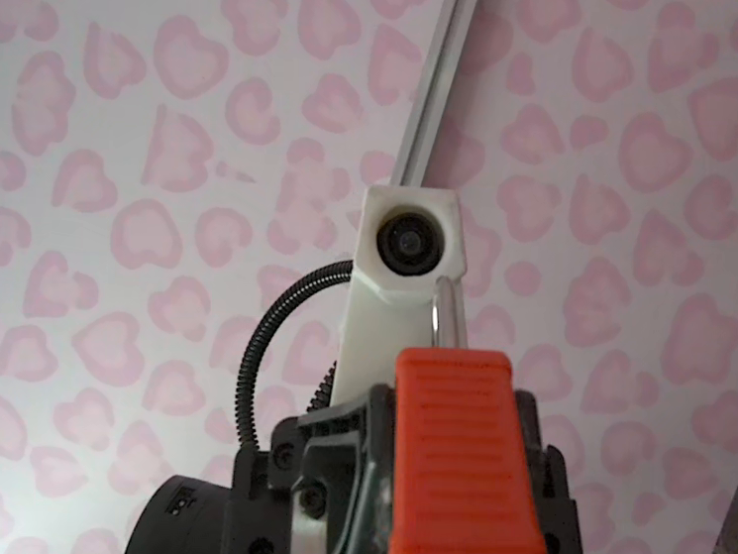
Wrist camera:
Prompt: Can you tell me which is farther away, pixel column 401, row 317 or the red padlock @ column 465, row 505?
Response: pixel column 401, row 317

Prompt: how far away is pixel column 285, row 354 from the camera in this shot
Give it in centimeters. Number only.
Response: 70.1

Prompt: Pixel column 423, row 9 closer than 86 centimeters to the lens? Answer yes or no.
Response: Yes

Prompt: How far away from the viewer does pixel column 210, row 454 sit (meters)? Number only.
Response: 0.719

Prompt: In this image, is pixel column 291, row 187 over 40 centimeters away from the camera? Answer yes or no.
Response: Yes

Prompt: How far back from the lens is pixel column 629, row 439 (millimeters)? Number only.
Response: 660

